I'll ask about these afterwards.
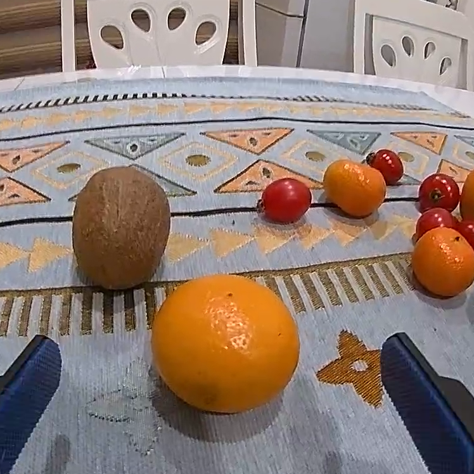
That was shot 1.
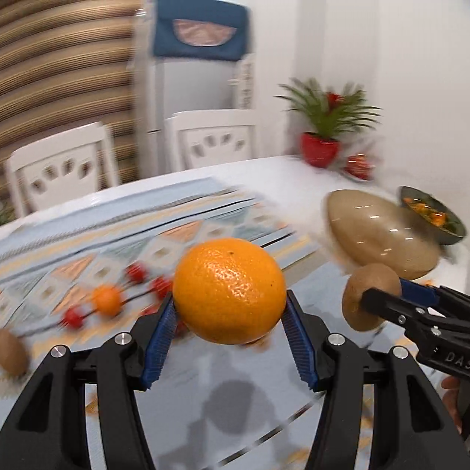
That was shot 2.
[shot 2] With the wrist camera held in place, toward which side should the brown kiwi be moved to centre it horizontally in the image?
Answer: Left
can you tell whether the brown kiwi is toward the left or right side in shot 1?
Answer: Left
